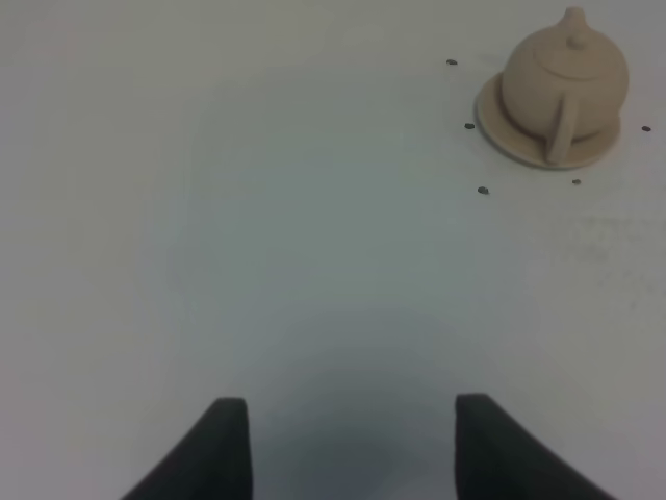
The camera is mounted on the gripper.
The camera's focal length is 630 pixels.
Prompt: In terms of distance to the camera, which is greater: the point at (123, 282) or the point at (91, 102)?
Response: the point at (91, 102)

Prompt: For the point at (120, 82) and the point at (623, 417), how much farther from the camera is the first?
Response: 13.7 cm

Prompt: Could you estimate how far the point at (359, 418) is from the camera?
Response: 37.1 cm

